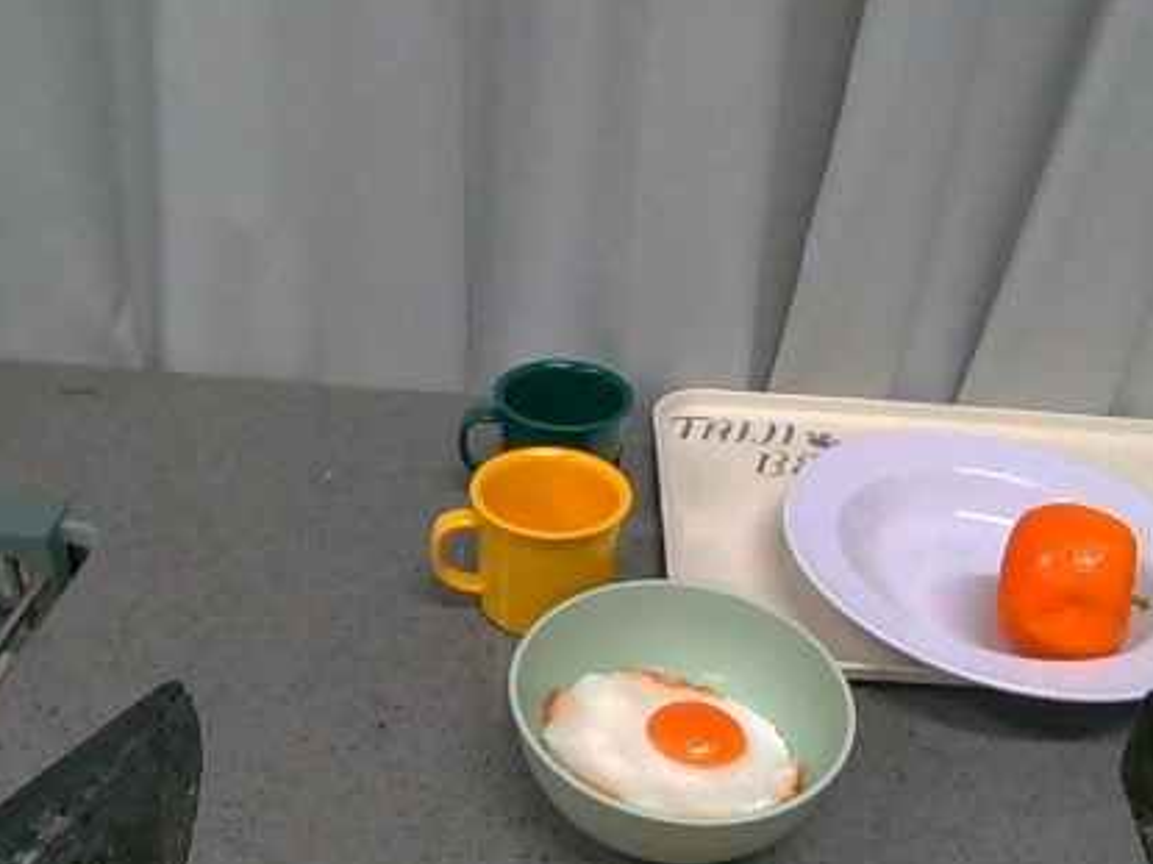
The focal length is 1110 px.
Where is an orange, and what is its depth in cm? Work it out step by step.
Pixel: (1068, 573)
Opposite edges: (1066, 504), (1066, 657)
Size in the image = 657 − 504 = 153 px
Actual size ≈ 7.5 cm
Distance from the camera = focal length × actual size / size in the image = 1110 × 7.5 / 153 = 54.4 cm
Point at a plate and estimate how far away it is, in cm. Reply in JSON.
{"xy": [901, 518], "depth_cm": 64.7}
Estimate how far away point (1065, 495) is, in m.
0.644
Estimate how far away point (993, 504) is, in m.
0.656
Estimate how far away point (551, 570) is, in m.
0.517
